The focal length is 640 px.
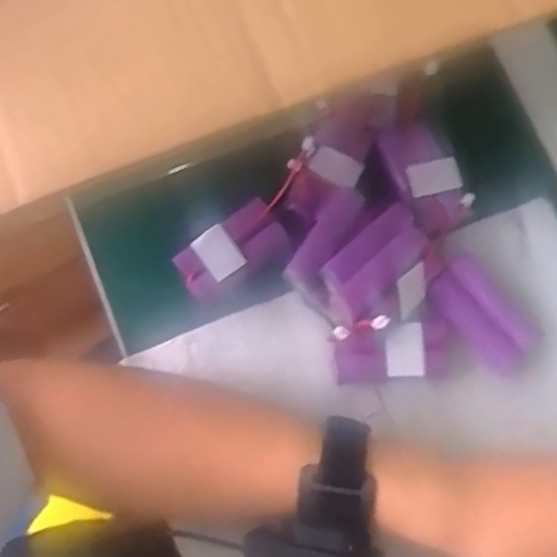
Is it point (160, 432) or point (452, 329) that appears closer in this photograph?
point (160, 432)

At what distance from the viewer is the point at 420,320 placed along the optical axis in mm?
362

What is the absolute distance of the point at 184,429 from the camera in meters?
0.32

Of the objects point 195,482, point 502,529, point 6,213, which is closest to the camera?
point 6,213

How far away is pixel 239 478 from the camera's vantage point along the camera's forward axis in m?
0.32

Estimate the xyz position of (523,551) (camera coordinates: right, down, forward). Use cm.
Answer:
(11.1, 12.3, 28.7)

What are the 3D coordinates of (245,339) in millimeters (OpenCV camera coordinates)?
(-20, 36, 379)

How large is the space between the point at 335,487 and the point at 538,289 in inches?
7.19

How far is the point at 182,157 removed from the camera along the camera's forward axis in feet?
0.79

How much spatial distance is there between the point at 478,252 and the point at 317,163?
4.42 inches

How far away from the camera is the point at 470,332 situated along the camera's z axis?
0.37 meters

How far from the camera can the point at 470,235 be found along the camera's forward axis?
1.276 feet

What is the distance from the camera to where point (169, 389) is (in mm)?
335

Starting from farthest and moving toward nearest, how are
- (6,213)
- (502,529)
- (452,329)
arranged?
(452,329) → (502,529) → (6,213)

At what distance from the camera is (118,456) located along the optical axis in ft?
1.04

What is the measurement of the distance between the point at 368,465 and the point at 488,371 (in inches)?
4.18

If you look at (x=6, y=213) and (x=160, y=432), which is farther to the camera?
(x=160, y=432)

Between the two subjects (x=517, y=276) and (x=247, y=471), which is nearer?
(x=247, y=471)

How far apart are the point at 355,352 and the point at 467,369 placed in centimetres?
6.6

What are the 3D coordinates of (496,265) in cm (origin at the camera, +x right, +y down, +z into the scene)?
(13.1, -0.8, 38.4)

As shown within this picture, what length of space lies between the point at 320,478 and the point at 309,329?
101 mm

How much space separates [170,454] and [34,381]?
7.9 cm

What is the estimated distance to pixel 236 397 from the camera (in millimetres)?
335
